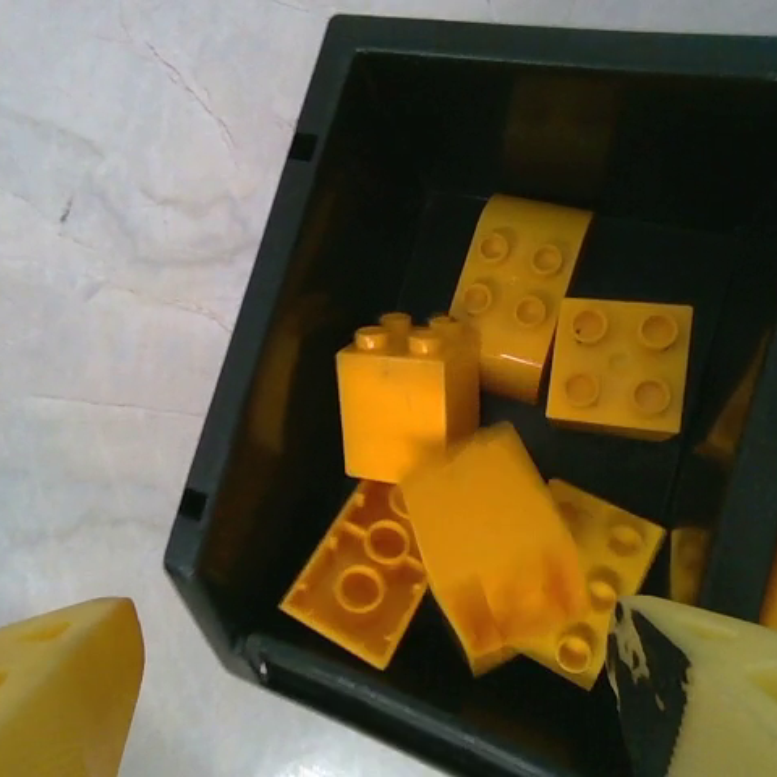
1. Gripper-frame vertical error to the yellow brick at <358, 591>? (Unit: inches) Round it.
The gripper should go 2 inches down.
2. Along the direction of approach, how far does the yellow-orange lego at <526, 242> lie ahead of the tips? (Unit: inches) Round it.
5 inches.
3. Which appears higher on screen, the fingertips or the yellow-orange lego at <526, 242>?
The yellow-orange lego at <526, 242> is higher in the photo.
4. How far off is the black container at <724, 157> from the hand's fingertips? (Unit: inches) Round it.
5 inches.
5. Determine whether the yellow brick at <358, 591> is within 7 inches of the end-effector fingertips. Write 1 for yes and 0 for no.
1
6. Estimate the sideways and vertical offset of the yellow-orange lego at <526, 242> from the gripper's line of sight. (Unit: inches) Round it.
2 inches to the right, 1 inch up.
